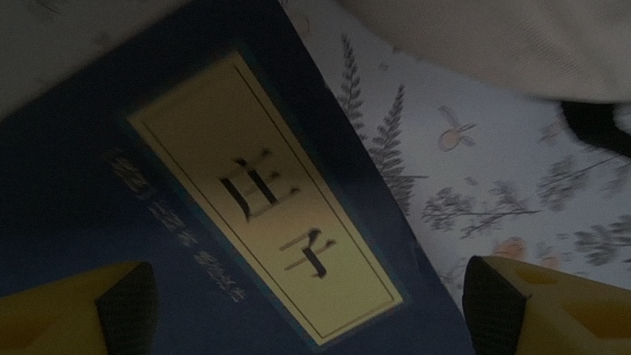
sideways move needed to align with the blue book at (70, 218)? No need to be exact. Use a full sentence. I need to move sideways to line up with the blue book at (70, 218), and the move is 6 centimeters to the left.
